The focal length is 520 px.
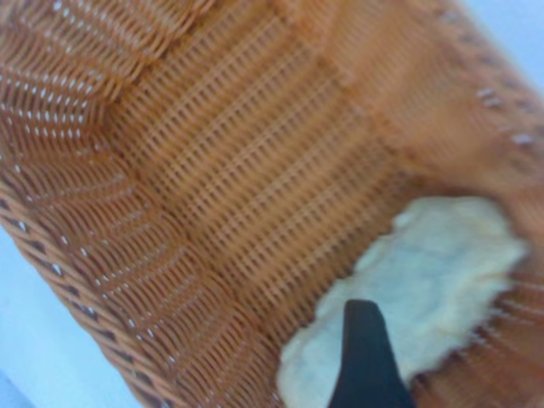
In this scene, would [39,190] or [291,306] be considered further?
[291,306]

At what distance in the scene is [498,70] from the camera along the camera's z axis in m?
0.20

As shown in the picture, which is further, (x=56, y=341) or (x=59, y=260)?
(x=56, y=341)

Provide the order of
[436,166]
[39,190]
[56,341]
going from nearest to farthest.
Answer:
[39,190], [436,166], [56,341]

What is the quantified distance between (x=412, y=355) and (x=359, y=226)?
0.258 feet

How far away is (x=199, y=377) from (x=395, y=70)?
0.573ft

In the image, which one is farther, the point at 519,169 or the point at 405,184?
the point at 405,184

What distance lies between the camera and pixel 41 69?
25.4 cm

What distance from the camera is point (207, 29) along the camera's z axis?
298 millimetres

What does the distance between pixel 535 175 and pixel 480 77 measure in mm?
48

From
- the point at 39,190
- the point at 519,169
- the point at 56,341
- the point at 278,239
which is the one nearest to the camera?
the point at 519,169

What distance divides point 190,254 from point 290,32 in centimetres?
13.8

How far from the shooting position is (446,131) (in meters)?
0.25

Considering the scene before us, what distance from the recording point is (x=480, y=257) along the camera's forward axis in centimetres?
23.9

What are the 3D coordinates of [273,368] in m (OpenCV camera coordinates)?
(0.003, 0.088, 0.286)

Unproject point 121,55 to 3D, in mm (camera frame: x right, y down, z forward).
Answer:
(-78, -83, 281)

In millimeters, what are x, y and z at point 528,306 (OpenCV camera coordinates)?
(122, 46, 244)

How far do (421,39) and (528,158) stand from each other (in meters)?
0.07

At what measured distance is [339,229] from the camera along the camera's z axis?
295 mm

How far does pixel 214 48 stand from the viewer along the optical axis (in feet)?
0.98

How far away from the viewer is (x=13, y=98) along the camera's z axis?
25.4cm

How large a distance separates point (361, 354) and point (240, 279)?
0.21 m

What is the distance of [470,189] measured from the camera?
0.26m
